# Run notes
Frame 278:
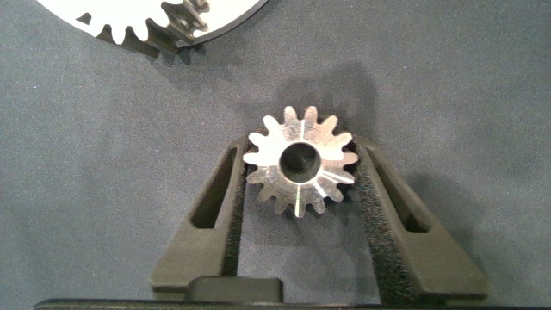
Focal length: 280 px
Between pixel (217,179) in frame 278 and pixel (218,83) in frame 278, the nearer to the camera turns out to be pixel (217,179) in frame 278.
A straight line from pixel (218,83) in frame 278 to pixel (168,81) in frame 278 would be 1in long.
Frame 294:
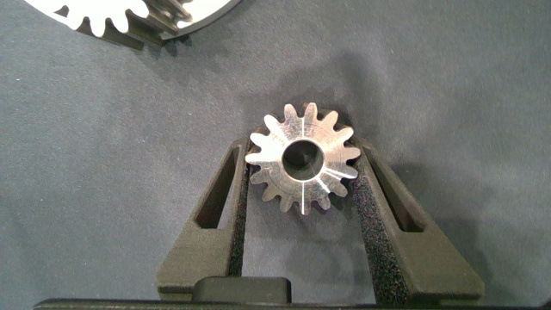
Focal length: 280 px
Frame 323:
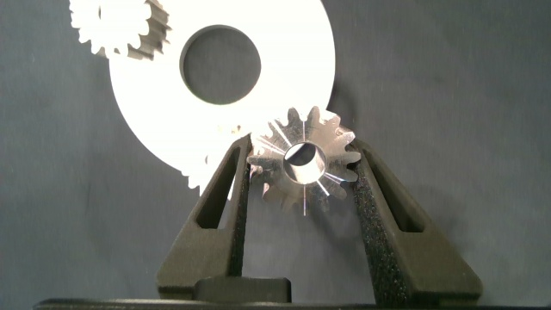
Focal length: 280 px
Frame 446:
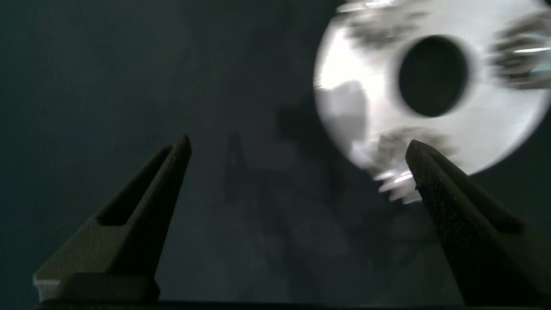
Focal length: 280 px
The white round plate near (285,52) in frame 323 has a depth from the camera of 6in.
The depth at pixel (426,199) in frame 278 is 5in.
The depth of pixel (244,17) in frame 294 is 5in.
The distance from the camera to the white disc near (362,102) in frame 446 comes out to 7in.
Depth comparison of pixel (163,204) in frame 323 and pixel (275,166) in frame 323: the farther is pixel (163,204) in frame 323.
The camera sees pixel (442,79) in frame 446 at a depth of 7in.
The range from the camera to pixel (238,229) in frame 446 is 8in.
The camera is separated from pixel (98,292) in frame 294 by 6in.
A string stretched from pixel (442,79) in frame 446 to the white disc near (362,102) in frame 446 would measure 2in.
